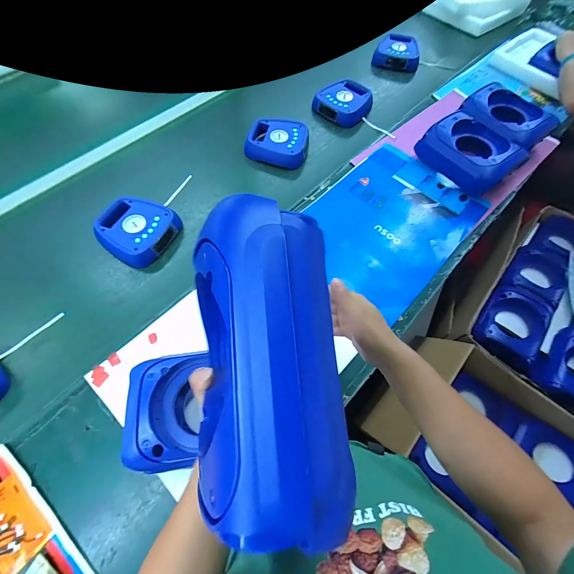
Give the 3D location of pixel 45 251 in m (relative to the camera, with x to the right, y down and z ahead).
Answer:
(-0.678, -0.100, 0.830)

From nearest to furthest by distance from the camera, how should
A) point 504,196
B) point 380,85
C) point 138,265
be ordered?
point 138,265, point 504,196, point 380,85

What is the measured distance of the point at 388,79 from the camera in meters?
0.972

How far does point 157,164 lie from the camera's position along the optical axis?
3.116 feet

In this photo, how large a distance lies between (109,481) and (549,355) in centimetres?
110.8

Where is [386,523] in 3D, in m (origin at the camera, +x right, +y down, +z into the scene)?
(0.081, 0.191, 0.239)

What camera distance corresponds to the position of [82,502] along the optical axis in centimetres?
47.7

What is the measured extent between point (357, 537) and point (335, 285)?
0.775 feet

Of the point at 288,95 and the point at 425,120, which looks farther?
the point at 288,95

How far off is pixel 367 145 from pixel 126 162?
2.329ft

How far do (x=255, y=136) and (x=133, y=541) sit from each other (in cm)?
89.3

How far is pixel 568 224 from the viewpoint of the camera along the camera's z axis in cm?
98.8

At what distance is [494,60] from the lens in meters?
0.954

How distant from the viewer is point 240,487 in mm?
171

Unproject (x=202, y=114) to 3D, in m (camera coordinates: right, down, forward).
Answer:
(-0.266, -0.545, 0.931)

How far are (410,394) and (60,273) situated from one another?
0.987 m

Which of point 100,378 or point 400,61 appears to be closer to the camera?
point 100,378

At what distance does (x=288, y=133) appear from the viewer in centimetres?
80.6

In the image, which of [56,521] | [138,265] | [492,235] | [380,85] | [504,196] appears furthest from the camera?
[492,235]

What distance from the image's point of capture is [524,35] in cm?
94.6

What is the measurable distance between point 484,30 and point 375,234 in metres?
0.948

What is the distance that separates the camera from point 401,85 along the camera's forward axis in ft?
3.150

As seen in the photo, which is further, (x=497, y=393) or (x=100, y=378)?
(x=497, y=393)
